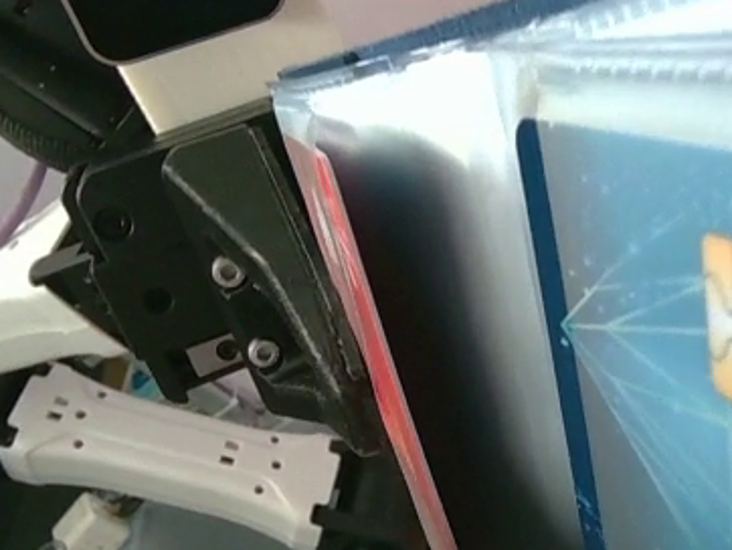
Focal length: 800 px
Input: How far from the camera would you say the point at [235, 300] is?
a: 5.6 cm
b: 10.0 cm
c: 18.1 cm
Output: c
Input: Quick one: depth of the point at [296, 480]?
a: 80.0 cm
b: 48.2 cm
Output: b
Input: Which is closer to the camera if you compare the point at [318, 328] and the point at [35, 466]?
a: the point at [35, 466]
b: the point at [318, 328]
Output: b
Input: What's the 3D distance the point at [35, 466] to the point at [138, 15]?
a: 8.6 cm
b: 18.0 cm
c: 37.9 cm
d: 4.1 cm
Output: c
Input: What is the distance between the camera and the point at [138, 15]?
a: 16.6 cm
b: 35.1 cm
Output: a
